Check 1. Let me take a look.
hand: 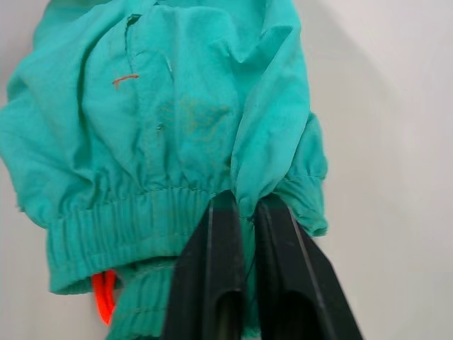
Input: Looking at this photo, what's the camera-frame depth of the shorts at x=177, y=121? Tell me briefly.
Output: It's 10.7 cm away.
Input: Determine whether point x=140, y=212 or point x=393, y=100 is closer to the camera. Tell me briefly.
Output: Point x=140, y=212.
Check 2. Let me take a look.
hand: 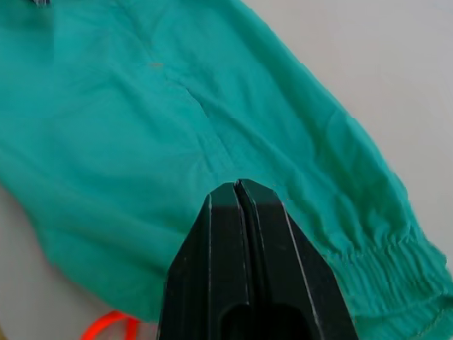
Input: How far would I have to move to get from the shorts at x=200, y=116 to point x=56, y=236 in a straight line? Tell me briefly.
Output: The distance is about 9.8 cm.
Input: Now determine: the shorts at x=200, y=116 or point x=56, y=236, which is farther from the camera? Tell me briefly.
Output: The shorts at x=200, y=116 are the farther one.
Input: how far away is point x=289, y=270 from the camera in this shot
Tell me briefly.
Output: Roughly 6.2 cm.
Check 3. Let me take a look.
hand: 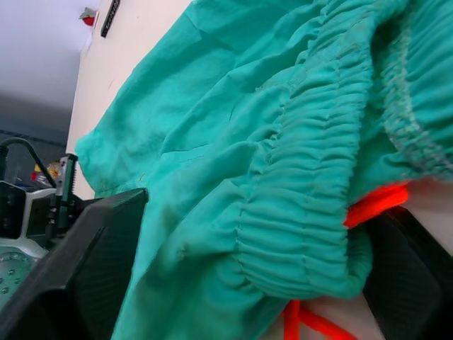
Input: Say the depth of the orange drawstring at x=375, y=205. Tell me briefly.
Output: I'd estimate 7.1 cm.
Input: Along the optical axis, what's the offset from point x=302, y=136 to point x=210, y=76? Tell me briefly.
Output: I'd say 7.9 cm.
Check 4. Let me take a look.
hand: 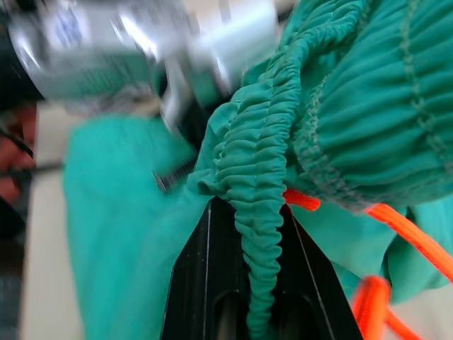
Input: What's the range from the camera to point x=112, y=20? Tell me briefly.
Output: Its depth is about 16.8 cm.
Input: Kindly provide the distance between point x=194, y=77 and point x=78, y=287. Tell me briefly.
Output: Close to 14.3 cm.
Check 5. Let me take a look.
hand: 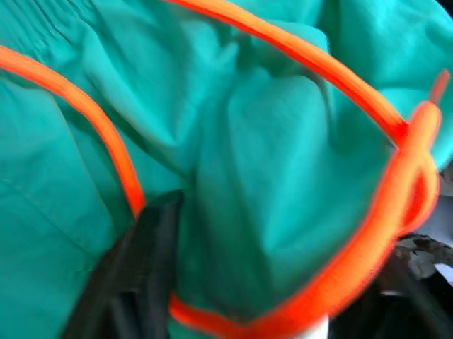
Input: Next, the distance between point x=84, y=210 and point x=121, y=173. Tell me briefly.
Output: Estimated: 1.8 cm.
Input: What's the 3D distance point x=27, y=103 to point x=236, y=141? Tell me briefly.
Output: Just about 7.0 cm.
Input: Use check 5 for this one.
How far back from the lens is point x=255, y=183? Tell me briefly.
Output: Point x=255, y=183 sits about 7.5 cm away.
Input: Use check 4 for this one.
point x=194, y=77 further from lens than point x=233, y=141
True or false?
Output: True.
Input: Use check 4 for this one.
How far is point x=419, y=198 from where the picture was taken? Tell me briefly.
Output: It's 6.1 cm away.
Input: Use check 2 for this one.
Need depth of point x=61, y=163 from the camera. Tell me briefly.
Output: Maybe 16.9 cm.
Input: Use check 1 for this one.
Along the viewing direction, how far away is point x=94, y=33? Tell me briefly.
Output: Estimated at 13.8 cm.
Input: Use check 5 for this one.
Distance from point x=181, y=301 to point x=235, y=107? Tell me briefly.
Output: 6.3 cm or so.
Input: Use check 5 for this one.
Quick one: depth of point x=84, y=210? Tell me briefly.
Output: Looks like 9.5 cm.
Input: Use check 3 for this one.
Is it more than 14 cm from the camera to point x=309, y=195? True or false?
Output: False.
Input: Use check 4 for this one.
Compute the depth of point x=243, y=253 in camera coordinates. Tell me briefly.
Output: Depth: 6.2 cm.
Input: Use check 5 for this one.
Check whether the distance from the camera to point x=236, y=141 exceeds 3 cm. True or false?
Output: True.
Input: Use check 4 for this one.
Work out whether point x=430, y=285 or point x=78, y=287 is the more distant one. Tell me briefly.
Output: Looks like point x=78, y=287.
